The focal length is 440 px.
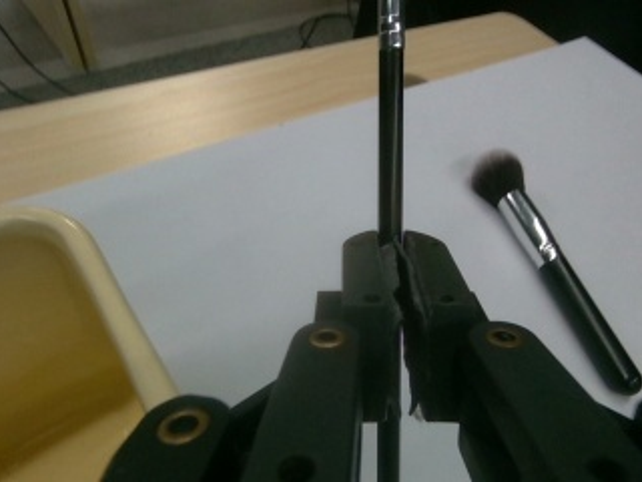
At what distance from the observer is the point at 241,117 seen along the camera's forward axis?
0.33 m

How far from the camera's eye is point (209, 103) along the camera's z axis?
33.0 cm

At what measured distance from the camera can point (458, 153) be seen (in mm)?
311

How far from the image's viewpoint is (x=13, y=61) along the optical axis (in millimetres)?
1205

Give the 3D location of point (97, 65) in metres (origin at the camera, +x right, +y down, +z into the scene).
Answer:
(-0.668, -0.527, 1.337)

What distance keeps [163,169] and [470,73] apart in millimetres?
280

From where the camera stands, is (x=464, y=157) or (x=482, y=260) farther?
(x=464, y=157)

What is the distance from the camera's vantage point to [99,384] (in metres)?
0.17

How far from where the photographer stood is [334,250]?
9.57 inches

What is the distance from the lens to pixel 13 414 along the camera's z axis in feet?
0.50

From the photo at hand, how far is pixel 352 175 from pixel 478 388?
0.731 feet

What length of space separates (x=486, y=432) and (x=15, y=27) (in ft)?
4.91

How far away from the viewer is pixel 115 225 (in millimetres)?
230

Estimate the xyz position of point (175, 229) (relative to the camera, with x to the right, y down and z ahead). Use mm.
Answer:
(-76, -6, 234)

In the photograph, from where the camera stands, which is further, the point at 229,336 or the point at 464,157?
the point at 464,157

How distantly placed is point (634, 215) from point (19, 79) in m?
1.47

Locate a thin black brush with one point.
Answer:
[386, 131]

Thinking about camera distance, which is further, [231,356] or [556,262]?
[556,262]
